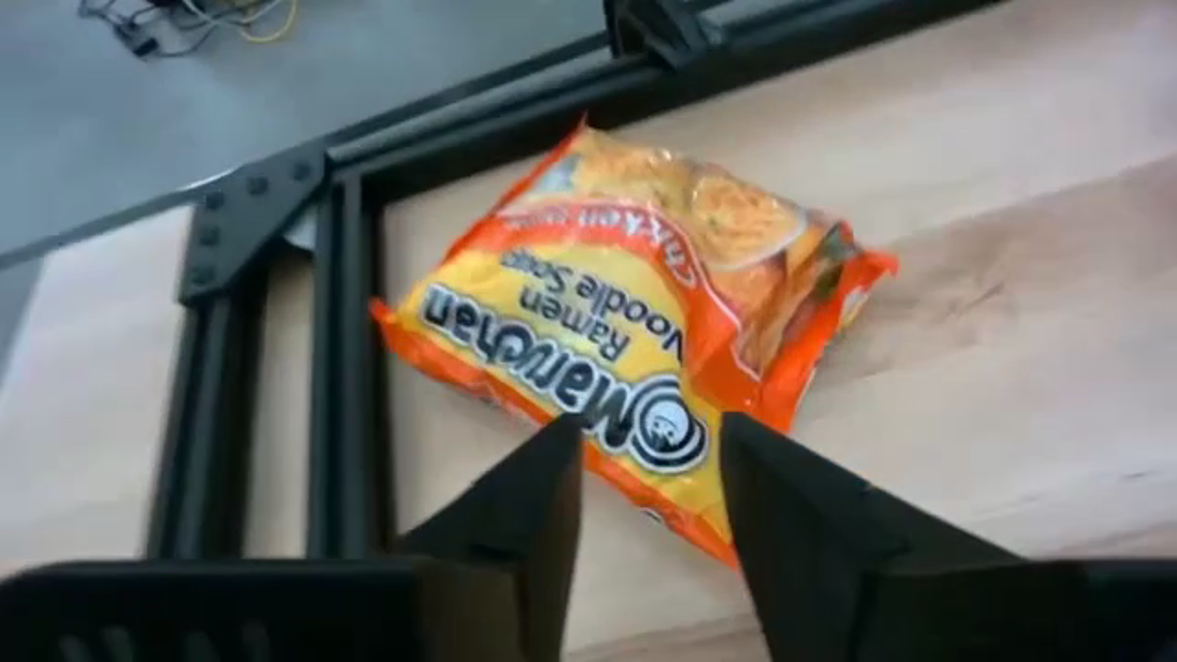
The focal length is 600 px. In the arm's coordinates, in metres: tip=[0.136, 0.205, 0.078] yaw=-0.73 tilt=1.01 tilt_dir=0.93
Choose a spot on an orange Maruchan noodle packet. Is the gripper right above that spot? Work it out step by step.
Orange Maruchan noodle packet: at (639, 300)
Going straight down, the gripper lands at: (672, 569)
Gap right in the picture ≈ -0.001 m
Gap up in the picture ≈ 0.063 m
Picture right, in the arm's axes = (cos(yaw), sin(yaw)) = (cos(-0.73), sin(-0.73)) = (0.745, -0.667)
Picture up, in the arm's axes = (-sin(yaw), cos(yaw)) = (0.667, 0.745)
Move = gap right × picture right + gap up × picture up = -0.001 × (0.745, -0.667) + 0.063 × (0.667, 0.745) = (0.041, 0.048) m
New position = tip + move = (0.136, 0.205) + (0.041, 0.048) = (0.177, 0.253) m
Distance to move = √(0.041² + 0.048²) = 0.063 m
Lined up (within 0.02 m)? 0.063 ≥ 0.02, so no
